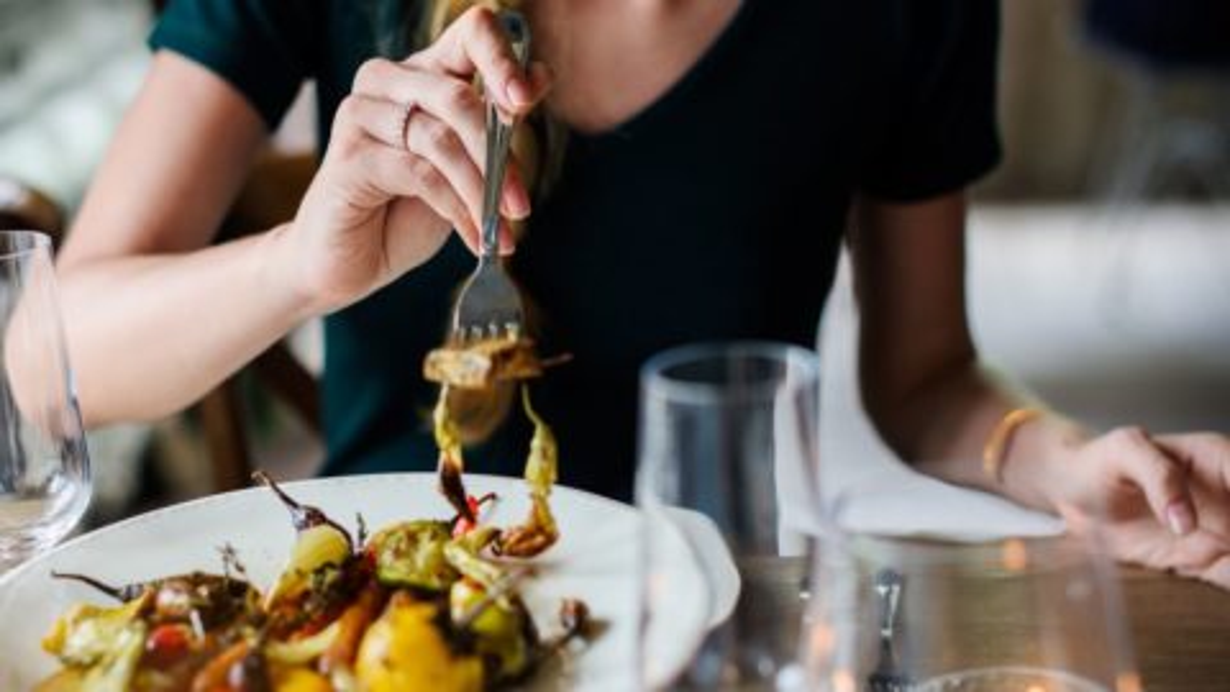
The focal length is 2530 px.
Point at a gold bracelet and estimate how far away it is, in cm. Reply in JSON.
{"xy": [1003, 439], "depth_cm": 178.5}
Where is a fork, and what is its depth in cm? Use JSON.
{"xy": [490, 275], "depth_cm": 145.0}
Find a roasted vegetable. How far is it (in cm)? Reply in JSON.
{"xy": [539, 490], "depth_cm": 141.1}
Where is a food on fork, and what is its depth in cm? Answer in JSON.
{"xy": [544, 447], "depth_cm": 143.1}
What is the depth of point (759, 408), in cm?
110.4
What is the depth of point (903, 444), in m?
1.986
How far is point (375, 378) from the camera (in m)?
1.891
